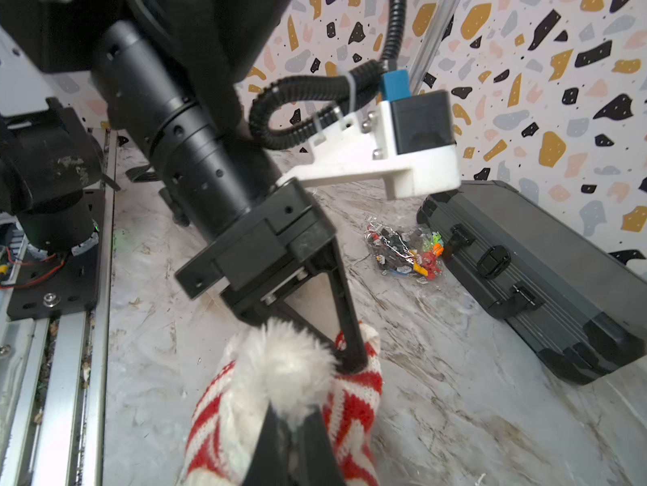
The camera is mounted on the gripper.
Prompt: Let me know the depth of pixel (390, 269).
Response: approximately 0.437 meters

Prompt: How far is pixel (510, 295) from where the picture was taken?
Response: approximately 0.437 meters

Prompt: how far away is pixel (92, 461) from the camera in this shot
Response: approximately 0.190 meters

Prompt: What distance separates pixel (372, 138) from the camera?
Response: approximately 0.147 meters

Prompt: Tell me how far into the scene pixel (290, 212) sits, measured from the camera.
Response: approximately 0.107 meters

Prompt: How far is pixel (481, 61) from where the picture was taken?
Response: approximately 0.655 meters

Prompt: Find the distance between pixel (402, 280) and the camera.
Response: approximately 0.453 meters

